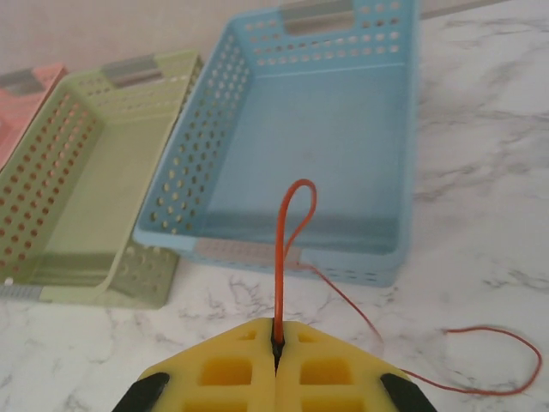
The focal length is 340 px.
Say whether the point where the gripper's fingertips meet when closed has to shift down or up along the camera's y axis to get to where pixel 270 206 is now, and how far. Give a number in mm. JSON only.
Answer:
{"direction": "up", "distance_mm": 38}

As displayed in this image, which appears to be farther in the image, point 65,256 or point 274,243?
point 65,256

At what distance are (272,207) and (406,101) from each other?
177 millimetres

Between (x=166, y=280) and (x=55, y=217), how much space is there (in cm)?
20.7

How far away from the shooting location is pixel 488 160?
302 mm

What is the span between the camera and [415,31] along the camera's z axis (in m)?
0.291

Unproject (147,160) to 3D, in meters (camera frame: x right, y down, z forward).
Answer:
(-0.162, -0.062, 0.431)

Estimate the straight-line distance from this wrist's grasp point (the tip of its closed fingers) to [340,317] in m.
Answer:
0.193

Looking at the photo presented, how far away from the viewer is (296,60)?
415 mm

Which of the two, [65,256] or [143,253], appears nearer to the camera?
[143,253]

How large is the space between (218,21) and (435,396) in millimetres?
502

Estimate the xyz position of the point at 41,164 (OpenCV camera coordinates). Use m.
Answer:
(-0.284, -0.054, 0.410)

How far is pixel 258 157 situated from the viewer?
0.380m

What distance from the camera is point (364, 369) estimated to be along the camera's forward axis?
6.6 centimetres

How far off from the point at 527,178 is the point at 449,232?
83mm

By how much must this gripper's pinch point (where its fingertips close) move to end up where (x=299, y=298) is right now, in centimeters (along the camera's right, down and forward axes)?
(2.1, 4.1, 19.5)

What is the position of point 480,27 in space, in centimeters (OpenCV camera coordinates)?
(23.8, -21.0, 38.7)

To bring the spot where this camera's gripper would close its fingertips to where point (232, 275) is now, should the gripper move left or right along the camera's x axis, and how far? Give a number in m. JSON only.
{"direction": "left", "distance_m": 0.040}

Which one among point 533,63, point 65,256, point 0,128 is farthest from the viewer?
point 0,128

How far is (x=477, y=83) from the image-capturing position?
1.143ft

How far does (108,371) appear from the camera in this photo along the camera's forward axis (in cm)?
30.5

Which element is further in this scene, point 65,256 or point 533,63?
point 65,256

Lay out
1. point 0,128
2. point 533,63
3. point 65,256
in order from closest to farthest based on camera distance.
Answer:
1. point 533,63
2. point 65,256
3. point 0,128

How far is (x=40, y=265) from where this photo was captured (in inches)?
15.41

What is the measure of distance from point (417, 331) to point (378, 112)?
0.223 m

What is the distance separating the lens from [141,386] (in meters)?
0.060

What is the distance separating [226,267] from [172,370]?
259 millimetres
